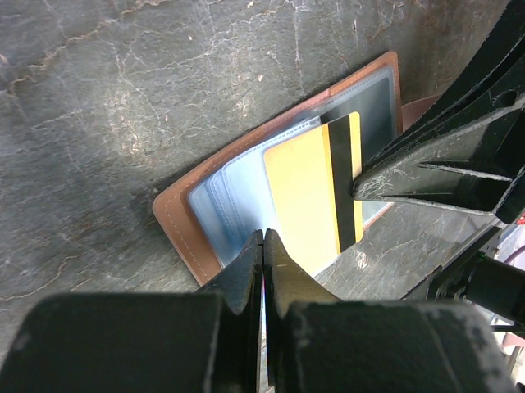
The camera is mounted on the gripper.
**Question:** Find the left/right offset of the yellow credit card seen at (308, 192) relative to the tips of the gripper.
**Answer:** Right by 2.2 cm

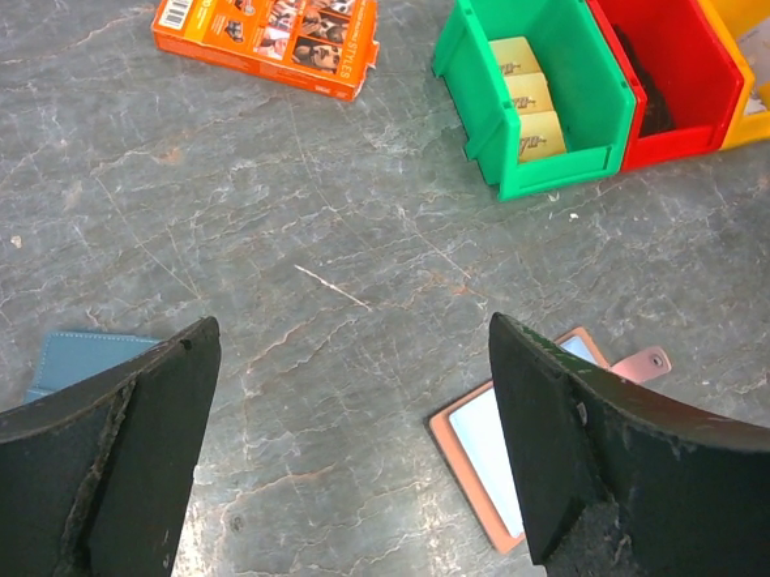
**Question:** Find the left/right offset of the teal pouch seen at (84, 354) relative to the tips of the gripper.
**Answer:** Left by 18.0 cm

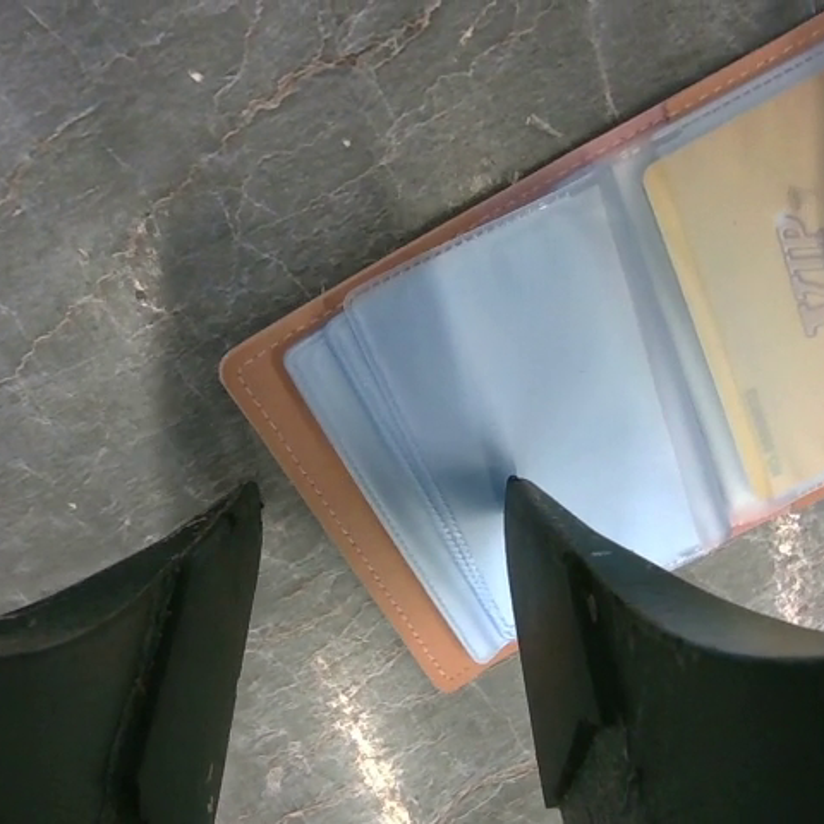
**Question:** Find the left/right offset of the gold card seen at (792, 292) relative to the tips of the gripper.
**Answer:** Right by 8.9 cm

